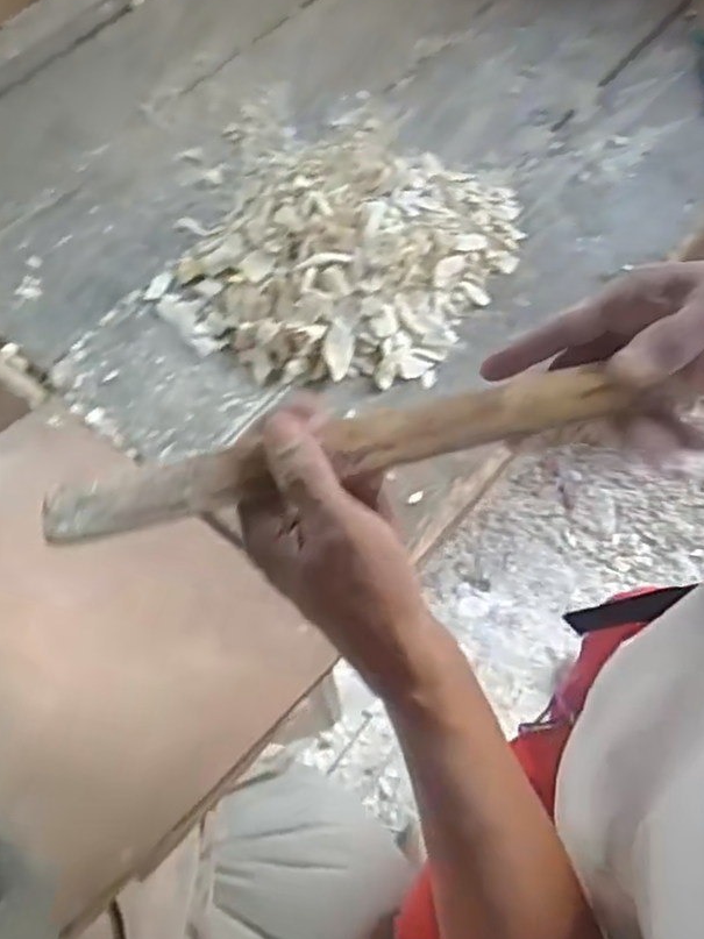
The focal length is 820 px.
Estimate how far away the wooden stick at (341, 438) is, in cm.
39.1
